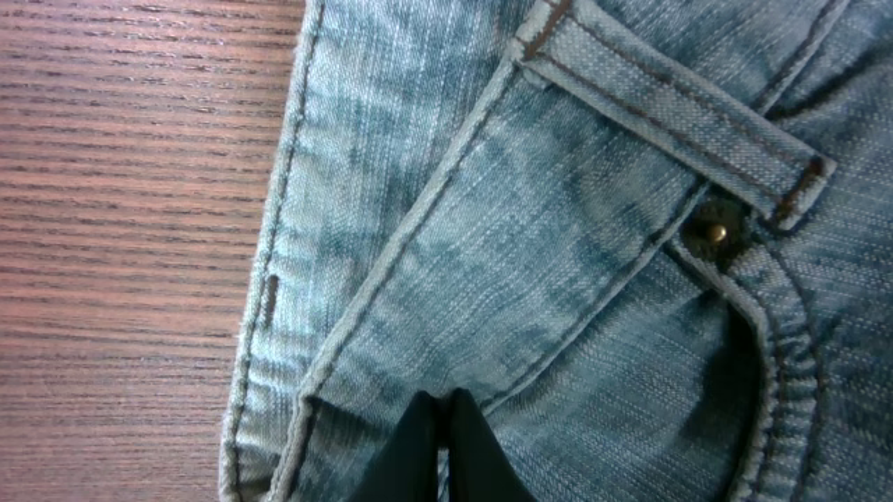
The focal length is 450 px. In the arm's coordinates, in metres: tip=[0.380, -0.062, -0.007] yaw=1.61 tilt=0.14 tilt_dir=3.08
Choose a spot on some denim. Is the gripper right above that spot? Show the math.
Denim: at (519, 133)
Going straight down, the gripper lands at: (442, 410)
Gap right in the image ≈ 0.013 m
Gap up in the image ≈ 0.058 m
Image right, in the arm's axes = (cos(yaw), sin(yaw)) = (cos(1.61), sin(1.61)) = (-0.039, 0.999)
Image up, in the arm's axes = (-sin(yaw), cos(yaw)) = (-0.999, -0.039)
Move = gap right × image right + gap up × image up = 0.013 × (-0.039, 0.999) + 0.058 × (-0.999, -0.039) = (-0.058, 0.011) m
Goal = tip + move = (0.380, -0.062) + (-0.058, 0.011) = (0.322, -0.051) m
Distance to move = √((-0.058)² + 0.011²) = 0.059 m
Lined up (within 0.02 m)? 0.059 ≥ 0.02, so no
